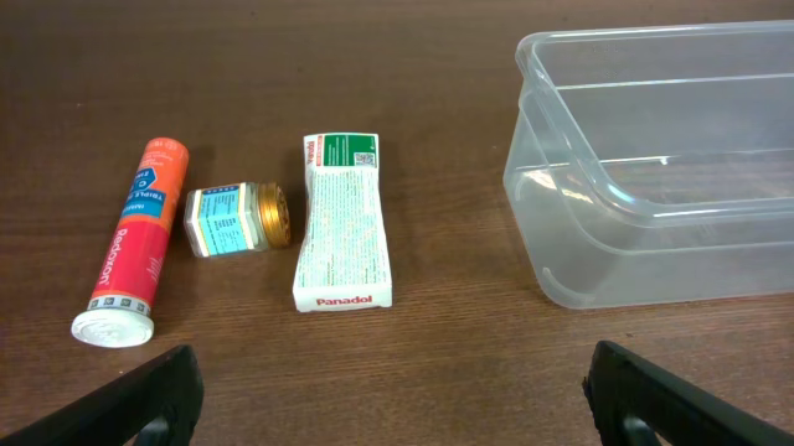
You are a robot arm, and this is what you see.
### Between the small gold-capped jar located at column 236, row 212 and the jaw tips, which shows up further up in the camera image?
the small gold-capped jar located at column 236, row 212

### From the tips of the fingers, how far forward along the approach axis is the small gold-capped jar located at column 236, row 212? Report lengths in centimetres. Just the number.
12.9

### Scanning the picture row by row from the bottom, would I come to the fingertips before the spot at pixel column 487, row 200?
yes

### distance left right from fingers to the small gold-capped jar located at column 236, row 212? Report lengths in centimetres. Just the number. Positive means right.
-8.8

